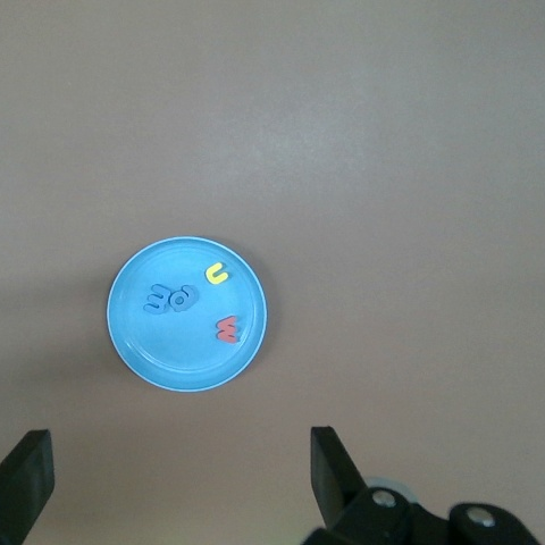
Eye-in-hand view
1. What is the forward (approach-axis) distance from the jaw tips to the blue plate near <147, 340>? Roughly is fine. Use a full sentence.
The forward distance from the fingertips along the gripper's axis to the blue plate near <147, 340> is 0.40 metres.
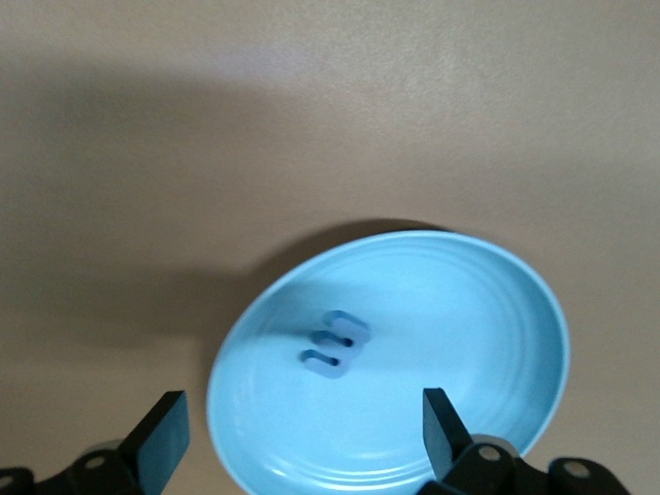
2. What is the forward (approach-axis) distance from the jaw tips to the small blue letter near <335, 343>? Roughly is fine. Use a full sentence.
The forward distance from the fingertips along the gripper's axis to the small blue letter near <335, 343> is 0.05 metres.
